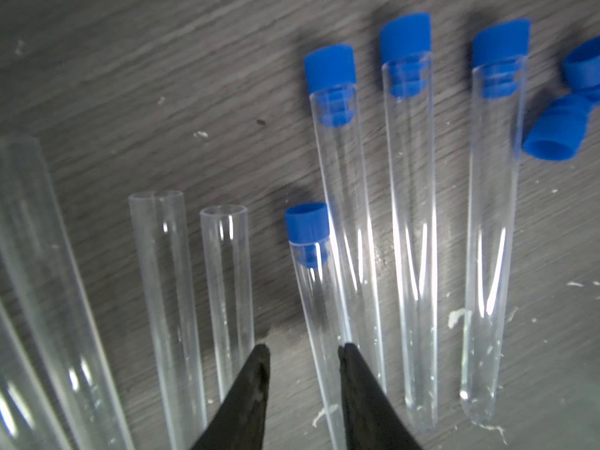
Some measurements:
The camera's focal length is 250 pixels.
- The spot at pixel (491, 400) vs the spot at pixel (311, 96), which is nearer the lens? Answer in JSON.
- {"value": "spot at pixel (311, 96)"}
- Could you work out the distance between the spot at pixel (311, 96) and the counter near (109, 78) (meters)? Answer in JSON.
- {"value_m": 0.063}
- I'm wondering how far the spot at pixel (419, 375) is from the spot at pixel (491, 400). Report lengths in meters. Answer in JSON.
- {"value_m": 0.052}
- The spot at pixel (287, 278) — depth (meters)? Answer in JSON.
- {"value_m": 0.102}
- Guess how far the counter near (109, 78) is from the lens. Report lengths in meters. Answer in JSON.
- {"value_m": 0.076}
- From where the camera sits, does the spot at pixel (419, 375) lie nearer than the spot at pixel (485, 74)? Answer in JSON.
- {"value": false}
